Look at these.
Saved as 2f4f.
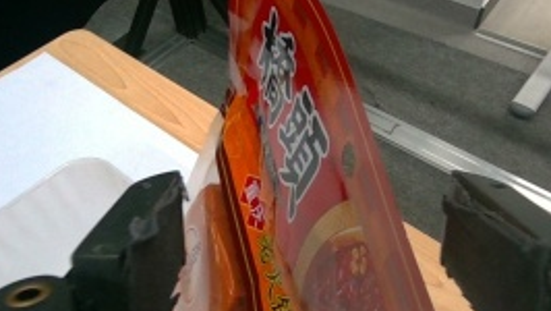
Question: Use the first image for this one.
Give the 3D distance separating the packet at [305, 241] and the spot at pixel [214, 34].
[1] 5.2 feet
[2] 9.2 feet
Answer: 1

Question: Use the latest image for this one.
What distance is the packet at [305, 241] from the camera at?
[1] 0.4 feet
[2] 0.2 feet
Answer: 1

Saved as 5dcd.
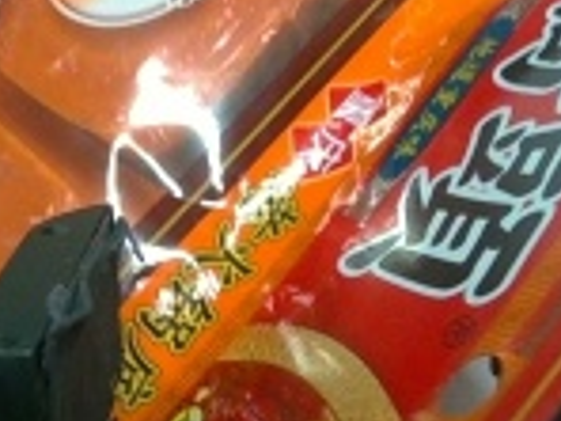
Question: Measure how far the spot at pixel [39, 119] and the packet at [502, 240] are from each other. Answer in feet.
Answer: 0.3 feet.

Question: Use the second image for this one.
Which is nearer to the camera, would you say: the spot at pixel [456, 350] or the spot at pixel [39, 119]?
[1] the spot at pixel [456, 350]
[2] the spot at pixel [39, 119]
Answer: 1

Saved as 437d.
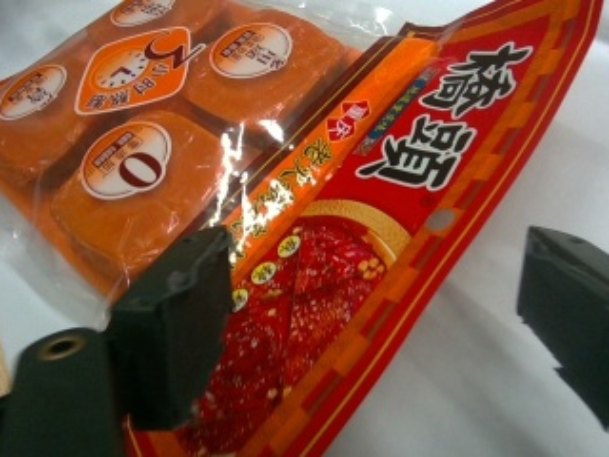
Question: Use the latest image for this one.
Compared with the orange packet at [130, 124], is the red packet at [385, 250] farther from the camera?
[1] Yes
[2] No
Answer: 2

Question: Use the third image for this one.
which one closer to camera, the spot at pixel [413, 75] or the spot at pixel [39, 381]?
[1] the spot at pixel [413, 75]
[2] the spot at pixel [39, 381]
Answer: 2

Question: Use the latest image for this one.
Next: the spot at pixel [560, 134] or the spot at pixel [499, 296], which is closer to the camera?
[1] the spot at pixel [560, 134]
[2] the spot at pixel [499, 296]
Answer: 2

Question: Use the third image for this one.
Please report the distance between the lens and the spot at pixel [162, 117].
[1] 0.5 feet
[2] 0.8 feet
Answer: 1

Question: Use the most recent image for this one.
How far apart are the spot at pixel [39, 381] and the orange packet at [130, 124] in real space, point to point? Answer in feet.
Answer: 0.4 feet.

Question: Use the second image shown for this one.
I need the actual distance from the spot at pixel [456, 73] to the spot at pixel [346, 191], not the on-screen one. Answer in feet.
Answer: 0.1 feet.

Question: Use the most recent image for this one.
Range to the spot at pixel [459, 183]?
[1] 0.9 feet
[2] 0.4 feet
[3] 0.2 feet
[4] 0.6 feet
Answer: 2

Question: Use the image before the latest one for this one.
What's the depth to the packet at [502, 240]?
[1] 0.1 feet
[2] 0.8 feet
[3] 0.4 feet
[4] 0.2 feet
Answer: 3

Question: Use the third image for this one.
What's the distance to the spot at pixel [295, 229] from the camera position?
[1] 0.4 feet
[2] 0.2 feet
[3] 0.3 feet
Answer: 1

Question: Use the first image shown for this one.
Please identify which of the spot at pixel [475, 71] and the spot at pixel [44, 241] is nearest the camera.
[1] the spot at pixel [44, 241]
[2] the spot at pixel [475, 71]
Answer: 1

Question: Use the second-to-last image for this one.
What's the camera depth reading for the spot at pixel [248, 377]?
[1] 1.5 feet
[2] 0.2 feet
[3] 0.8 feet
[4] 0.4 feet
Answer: 4

